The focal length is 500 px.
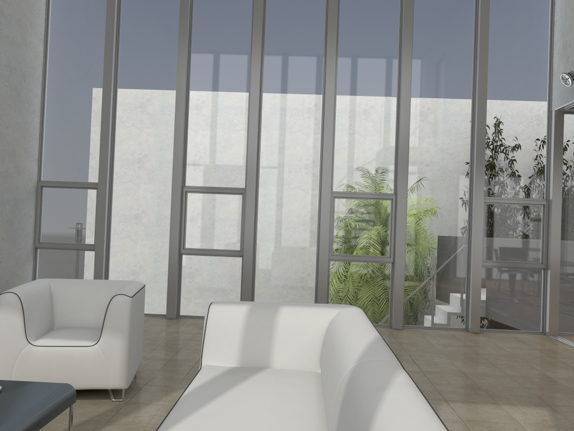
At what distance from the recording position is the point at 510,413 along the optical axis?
10.8 feet

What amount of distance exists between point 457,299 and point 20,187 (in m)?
5.37

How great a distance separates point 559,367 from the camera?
449 centimetres

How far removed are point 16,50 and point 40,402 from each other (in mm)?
4872

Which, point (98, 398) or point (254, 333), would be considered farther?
point (98, 398)

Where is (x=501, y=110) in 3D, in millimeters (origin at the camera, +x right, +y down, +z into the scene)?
(2624, -1276, 6069)

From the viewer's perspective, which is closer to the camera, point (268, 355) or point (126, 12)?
point (268, 355)

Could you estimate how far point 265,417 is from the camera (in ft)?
6.74

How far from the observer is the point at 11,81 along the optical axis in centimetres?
559

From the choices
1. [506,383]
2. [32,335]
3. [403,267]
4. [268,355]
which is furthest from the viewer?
[403,267]

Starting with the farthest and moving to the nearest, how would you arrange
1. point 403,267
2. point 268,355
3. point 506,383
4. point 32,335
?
point 403,267 → point 506,383 → point 32,335 → point 268,355

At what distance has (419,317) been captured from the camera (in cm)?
605

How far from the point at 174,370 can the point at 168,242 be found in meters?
2.47

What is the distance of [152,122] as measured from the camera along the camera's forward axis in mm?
6210

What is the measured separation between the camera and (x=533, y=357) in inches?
191

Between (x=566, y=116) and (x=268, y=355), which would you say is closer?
(x=268, y=355)

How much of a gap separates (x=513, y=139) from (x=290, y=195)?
2.79 m

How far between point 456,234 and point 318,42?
2.91 meters

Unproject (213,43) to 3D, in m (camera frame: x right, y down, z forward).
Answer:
(-0.91, -2.15, 6.21)

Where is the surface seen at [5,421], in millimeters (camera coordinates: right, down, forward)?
(-1083, 790, 1911)

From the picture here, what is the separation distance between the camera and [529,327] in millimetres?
6001

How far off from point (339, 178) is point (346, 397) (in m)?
4.65

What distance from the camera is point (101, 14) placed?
6.27 meters
